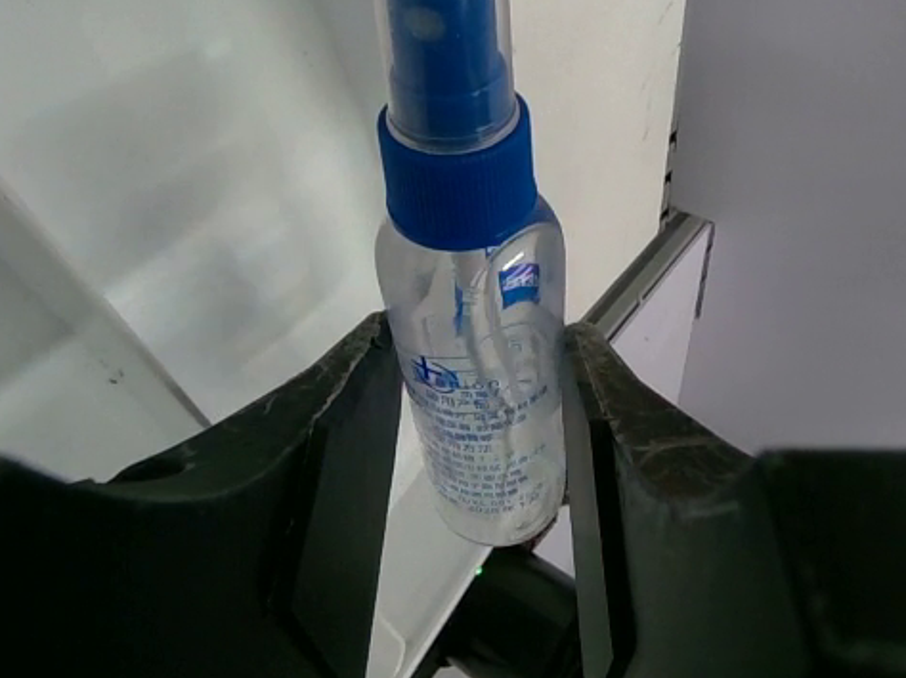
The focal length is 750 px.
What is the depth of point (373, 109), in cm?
18.5
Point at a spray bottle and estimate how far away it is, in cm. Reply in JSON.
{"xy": [471, 254], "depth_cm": 11.6}
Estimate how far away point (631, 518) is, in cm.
6.4
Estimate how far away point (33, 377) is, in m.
0.143
